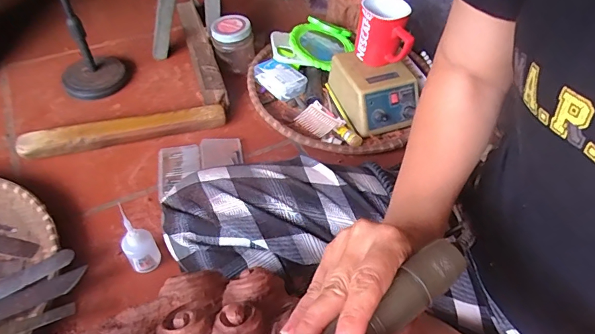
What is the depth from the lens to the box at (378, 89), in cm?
70.1
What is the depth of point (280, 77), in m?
0.707
